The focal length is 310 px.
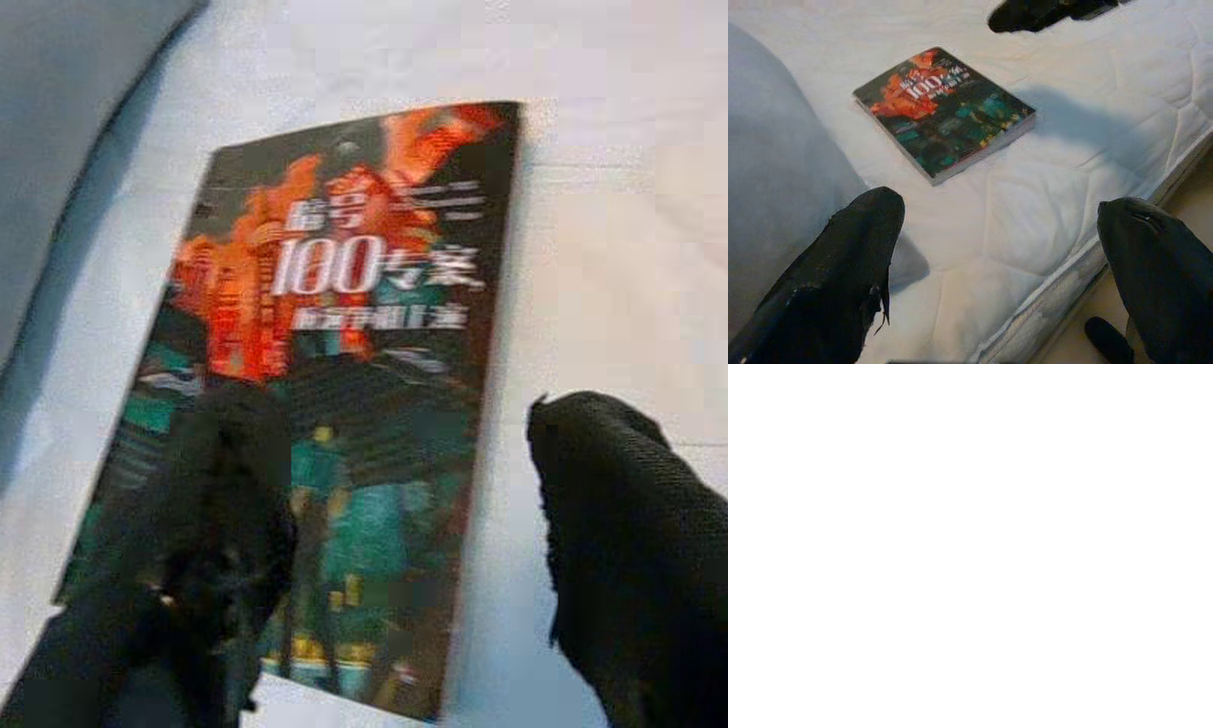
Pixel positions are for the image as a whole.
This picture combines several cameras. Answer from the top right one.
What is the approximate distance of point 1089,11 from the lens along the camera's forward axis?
0.786ft

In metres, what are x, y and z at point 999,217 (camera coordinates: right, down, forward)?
(0.025, 0.035, 0.305)

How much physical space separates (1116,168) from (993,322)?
230 mm

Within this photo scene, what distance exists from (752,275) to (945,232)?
0.161 metres

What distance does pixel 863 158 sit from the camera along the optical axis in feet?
1.151

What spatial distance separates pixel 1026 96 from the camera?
0.401 meters

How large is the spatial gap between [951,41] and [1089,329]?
0.742 metres

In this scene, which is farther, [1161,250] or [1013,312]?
[1013,312]

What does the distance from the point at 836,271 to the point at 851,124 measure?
0.360 meters

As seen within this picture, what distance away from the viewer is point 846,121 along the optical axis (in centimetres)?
39.2

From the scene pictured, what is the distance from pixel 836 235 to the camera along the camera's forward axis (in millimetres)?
71

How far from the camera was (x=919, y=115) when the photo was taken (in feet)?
1.229

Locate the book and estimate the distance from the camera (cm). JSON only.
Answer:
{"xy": [944, 111], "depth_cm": 37.4}

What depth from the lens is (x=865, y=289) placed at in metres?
0.072

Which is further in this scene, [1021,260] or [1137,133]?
[1137,133]

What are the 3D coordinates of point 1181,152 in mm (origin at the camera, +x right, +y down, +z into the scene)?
(287, -40, 424)

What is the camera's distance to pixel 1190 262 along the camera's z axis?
0.064 m
